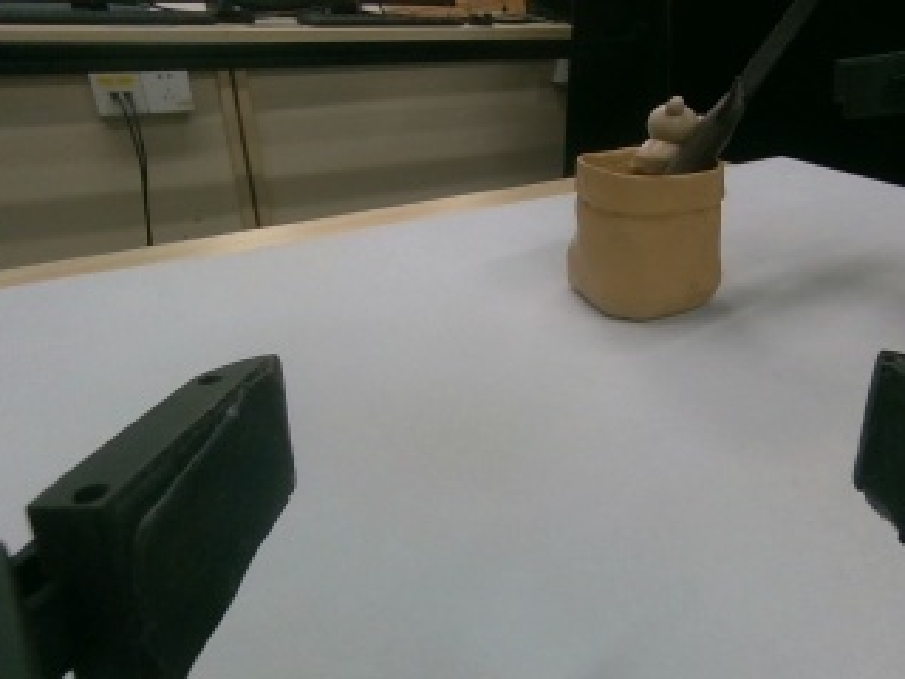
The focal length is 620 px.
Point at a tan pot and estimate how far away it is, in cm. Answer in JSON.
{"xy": [643, 258], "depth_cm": 30.9}
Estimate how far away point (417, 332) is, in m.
0.31
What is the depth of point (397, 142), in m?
1.58
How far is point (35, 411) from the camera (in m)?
0.25
